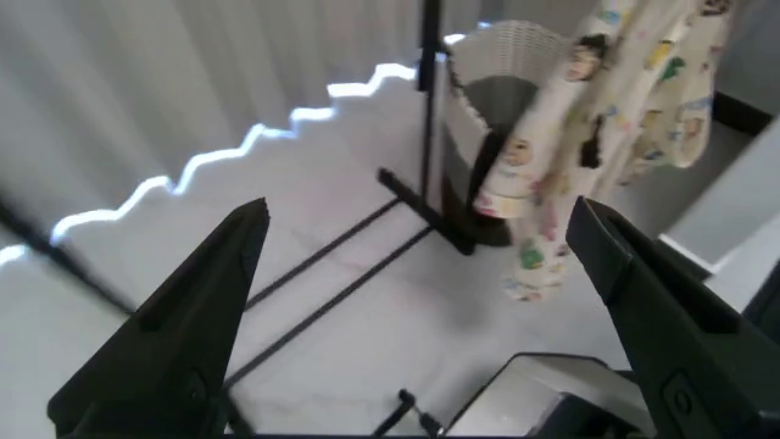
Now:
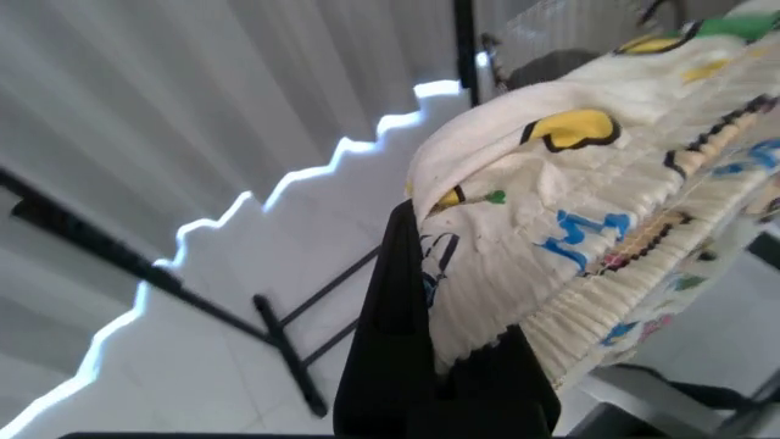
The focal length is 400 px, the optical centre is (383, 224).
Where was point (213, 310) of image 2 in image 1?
[120, 302]
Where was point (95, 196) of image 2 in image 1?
out of view
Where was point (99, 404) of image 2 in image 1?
out of view
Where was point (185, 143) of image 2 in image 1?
[83, 118]
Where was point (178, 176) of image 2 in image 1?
[68, 157]
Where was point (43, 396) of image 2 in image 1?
out of view
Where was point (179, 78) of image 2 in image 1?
[86, 38]
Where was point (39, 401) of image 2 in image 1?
out of view
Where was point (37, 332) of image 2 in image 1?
out of view
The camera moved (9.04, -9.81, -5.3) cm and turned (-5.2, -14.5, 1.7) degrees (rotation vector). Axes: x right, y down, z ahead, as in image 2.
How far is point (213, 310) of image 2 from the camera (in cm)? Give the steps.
In image 1: (120, 302)
Lens distortion: small
Corrected for the turn = (120, 302) rotated by (5.2, 14.5, -1.7) degrees = (250, 263)
Shift in y = 263 - 310 = -47 px
Pixels from centre = 263 - 224 = 39 px
Depth = (focal length * move down - pixels from centre * move ahead) / shift = (400 * (-9.81) - 39 * (-5.3)) / (-47) = (-3924 - (-206.7)) / (-47) = -3717.3 / (-47) = 79.1 cm
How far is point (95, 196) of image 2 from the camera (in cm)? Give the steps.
In image 1: out of view, so can't triangulate
Estimated depth ≈ 107.1 cm
